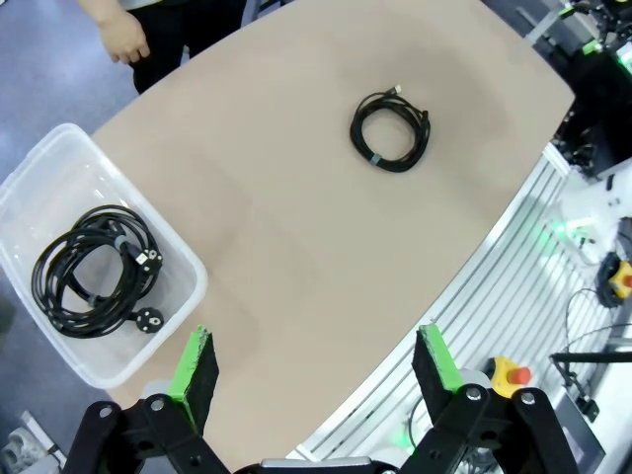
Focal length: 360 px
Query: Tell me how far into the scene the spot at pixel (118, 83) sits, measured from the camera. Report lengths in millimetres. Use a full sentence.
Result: Relative to the camera, the spot at pixel (118, 83) sits at a depth of 1471 mm.
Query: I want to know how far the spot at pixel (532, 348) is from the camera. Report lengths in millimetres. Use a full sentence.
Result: In camera coordinates, the spot at pixel (532, 348) has a depth of 721 mm.
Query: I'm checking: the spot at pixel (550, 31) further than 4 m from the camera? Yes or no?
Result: No.
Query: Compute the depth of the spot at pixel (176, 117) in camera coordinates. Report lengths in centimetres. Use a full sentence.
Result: The camera sees the spot at pixel (176, 117) at a depth of 54.6 cm.
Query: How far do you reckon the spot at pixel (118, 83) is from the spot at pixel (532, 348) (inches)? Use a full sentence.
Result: The straight-line distance between the spot at pixel (118, 83) and the spot at pixel (532, 348) is 77.6 in.
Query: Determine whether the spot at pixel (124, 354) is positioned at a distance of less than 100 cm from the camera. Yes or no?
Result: Yes.
